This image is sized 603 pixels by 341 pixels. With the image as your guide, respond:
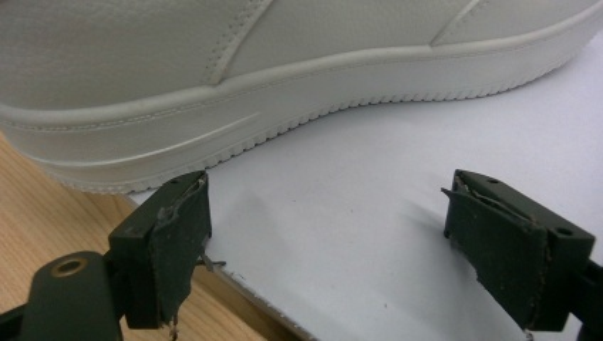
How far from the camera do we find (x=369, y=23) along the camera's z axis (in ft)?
0.327

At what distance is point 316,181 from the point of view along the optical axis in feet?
0.382

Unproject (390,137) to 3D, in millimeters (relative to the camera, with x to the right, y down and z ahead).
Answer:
(38, -14, 130)

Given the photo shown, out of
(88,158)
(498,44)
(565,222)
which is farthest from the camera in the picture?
(498,44)

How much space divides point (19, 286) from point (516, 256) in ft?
0.524

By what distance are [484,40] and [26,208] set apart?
20.2 cm

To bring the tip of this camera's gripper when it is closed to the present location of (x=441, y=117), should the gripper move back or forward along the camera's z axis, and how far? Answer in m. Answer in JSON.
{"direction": "forward", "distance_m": 0.025}

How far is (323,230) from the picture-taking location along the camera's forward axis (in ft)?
0.341

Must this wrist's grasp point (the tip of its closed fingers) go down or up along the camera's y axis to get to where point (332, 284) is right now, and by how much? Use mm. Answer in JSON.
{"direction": "down", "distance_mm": 28}

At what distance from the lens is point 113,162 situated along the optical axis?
98mm

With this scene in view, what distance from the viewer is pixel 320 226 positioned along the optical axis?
0.345ft

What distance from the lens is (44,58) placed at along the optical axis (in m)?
0.073

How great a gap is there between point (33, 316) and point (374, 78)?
0.384ft

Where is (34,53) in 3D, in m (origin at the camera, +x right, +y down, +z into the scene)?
(-0.062, -0.027, 0.071)

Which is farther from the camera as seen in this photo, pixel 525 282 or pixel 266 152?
pixel 266 152

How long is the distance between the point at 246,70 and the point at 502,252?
0.083 metres

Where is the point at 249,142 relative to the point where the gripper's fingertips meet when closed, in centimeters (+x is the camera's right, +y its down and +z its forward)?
(-2.9, -1.7, 0.8)

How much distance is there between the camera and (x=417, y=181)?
0.116 m

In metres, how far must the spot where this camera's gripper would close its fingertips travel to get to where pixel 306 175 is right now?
0.010

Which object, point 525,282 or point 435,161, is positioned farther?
point 435,161

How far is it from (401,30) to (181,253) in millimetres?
98

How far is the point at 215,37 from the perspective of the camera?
0.268ft

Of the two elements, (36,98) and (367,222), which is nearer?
(36,98)

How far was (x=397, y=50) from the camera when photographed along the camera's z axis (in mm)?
112

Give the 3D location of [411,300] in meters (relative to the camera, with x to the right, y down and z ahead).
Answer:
(0.032, 0.038, 0.090)

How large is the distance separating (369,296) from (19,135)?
11.3 centimetres

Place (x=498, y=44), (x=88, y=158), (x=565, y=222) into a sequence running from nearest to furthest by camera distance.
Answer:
(x=565, y=222) → (x=88, y=158) → (x=498, y=44)
